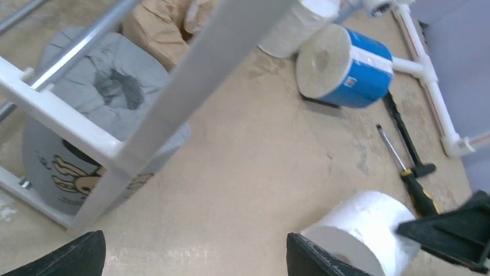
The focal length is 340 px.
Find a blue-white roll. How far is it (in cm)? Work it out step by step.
Location: (343, 63)
Edge pixels: (298, 55), (391, 78)
Apparent size = √((391 − 298)² + (78 − 55)²) = 96 px
Real size ≈ 14.5 cm
Distance from the camera = focal length × real size ÷ apparent size = 340 × 14.5 ÷ 96 = 51.4 cm
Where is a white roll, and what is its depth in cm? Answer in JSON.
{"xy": [353, 233], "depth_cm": 37.5}
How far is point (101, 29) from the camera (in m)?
0.187
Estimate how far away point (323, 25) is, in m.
0.503
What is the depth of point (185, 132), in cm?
26.0
